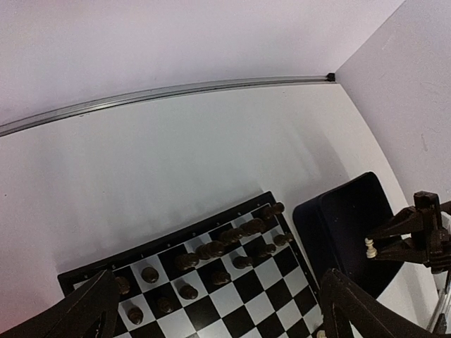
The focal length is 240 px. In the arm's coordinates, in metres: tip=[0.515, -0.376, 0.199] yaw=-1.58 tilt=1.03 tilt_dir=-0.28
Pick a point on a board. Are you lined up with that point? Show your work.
Board: pixel (268, 301)
Where the gripper would land, going straight down: (156, 288)
Error right in the image ≈ 0.134 m
Error up in the image ≈ -0.014 m
Image right, in the arm's axes = (cos(yaw), sin(yaw)) = (cos(-1.58), sin(-1.58)) = (-0.009, -1.000)
Image up, in the arm's axes = (-sin(yaw), cos(yaw)) = (1.000, -0.009)
Move = error right · image right + error up · image up = 0.134 · (-0.009, -1.000) + (-0.014) · (1.000, -0.009) = (-0.015, -0.134) m
New position = tip + move = (0.515, -0.376) + (-0.015, -0.134) = (0.500, -0.510) m
Length of the move = √((-0.015)² + (-0.134)²) = 0.135 m
Lined up (within 0.02 m)? 0.135 ≥ 0.02, so no
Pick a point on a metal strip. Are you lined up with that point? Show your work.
Metal strip: pixel (36, 120)
Where the gripper would land, going straight down: (156, 288)
Error right in the image ≈ -0.199 m
Error up in the image ≈ 0.187 m
Image right, in the arm's axes = (cos(yaw), sin(yaw)) = (cos(-1.58), sin(-1.58)) = (-0.009, -1.000)
Image up, in the arm's axes = (-sin(yaw), cos(yaw)) = (1.000, -0.009)
Move = error right · image right + error up · image up = -0.199 · (-0.009, -1.000) + 0.187 · (1.000, -0.009) = (0.189, 0.197) m
New position = tip + move = (0.515, -0.376) + (0.189, 0.197) = (0.704, -0.179) m
Length of the move = √(0.189² + 0.197²) = 0.273 m
Lined up (within 0.02 m)? 0.273 ≥ 0.02, so no
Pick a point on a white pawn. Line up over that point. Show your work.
White pawn: pixel (371, 253)
Where the gripper would land, going straight down: (156, 288)
Error right in the image ≈ 0.259 m
Error up in the image ≈ 0.030 m
Image right, in the arm's axes = (cos(yaw), sin(yaw)) = (cos(-1.58), sin(-1.58)) = (-0.009, -1.000)
Image up, in the arm's axes = (-sin(yaw), cos(yaw)) = (1.000, -0.009)
Move = error right · image right + error up · image up = 0.259 · (-0.009, -1.000) + 0.030 · (1.000, -0.009) = (0.028, -0.259) m
New position = tip + move = (0.515, -0.376) + (0.028, -0.259) = (0.543, -0.635) m
Length of the move = √(0.028² + (-0.259)²) = 0.261 m
Lined up already (within 0.02 m)? 0.261 ≥ 0.02, so no
